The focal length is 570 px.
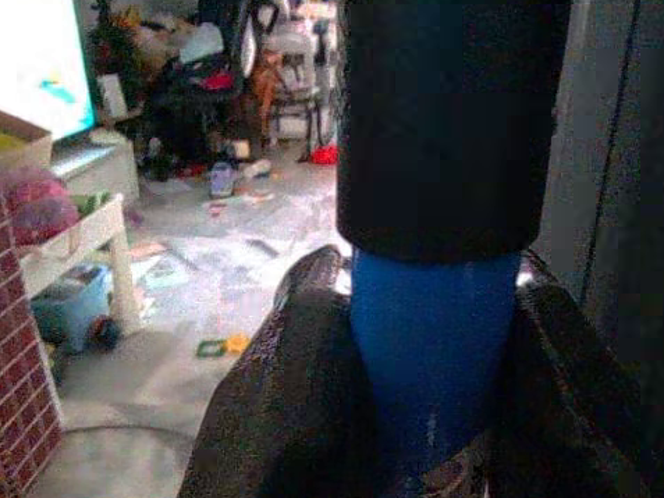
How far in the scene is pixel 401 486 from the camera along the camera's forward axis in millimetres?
76

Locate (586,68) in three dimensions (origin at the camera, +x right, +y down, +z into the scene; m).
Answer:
(0.314, -0.222, 0.678)

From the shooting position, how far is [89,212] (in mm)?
1423

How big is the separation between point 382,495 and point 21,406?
120.9cm

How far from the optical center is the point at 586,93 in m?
0.688

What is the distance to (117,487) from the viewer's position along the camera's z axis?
3.753ft

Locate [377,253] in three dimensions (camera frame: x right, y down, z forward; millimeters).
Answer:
(5, 1, 63)

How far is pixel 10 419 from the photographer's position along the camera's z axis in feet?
3.520

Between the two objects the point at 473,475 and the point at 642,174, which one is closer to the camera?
the point at 473,475

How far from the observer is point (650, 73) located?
25.45 inches

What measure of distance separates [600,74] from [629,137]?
8.6 centimetres

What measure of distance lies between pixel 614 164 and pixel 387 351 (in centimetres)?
74.1

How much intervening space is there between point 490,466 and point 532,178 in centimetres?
4.1

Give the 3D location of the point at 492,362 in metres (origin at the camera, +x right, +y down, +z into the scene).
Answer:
(0.020, 0.014, 0.068)

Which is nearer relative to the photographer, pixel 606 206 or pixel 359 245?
pixel 359 245

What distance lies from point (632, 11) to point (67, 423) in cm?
133.3

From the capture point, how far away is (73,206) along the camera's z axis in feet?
4.377

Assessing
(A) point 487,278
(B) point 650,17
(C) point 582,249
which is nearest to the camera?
(A) point 487,278

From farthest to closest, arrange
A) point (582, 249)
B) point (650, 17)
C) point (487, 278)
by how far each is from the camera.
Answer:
point (582, 249), point (650, 17), point (487, 278)

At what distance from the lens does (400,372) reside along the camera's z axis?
0.223 ft

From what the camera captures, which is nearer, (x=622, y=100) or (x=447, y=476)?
(x=447, y=476)

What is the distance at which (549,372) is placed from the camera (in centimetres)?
6.3

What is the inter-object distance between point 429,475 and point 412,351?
0.066ft
